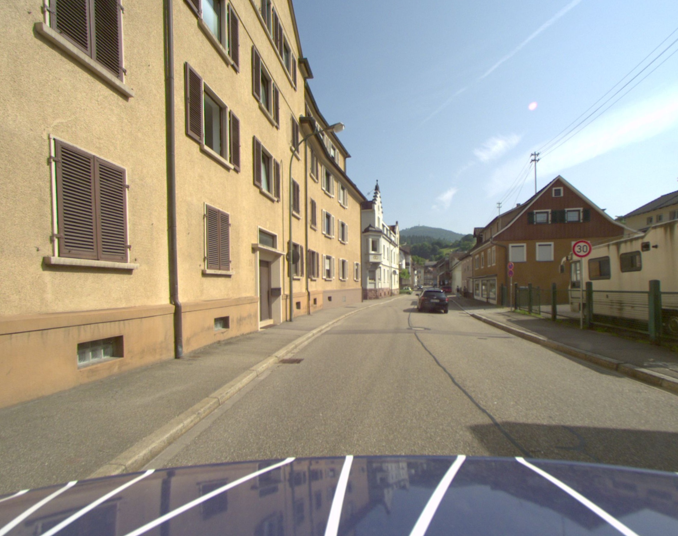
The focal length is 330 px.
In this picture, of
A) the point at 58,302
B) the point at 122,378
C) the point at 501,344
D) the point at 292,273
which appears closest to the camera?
the point at 58,302

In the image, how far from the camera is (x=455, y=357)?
7.58m

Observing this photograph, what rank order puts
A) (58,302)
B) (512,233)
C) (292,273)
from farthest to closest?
(512,233) → (292,273) → (58,302)

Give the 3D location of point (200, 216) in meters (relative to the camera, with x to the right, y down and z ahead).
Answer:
(-3.14, -1.16, 7.77)

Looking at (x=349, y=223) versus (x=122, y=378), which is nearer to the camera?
(x=122, y=378)

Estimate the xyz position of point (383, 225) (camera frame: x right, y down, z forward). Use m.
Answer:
(6.15, -5.69, 45.27)

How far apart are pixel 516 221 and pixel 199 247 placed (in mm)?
24503

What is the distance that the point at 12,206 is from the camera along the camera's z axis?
4.02m

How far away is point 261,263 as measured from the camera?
39.3ft

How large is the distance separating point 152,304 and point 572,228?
27.7m

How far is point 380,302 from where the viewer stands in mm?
33834

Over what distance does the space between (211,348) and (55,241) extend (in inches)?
163

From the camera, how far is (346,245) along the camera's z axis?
87.0ft

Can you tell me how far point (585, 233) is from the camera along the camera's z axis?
23986 millimetres

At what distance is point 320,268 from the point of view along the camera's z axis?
2062cm

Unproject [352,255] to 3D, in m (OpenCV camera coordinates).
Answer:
(1.25, -1.00, 28.36)

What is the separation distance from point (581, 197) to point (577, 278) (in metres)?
13.9

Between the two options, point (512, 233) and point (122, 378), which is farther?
point (512, 233)

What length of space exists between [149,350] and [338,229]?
19.2m

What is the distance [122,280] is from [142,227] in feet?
3.44

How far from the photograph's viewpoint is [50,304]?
435cm

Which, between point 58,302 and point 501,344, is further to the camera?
point 501,344

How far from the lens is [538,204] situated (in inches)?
977
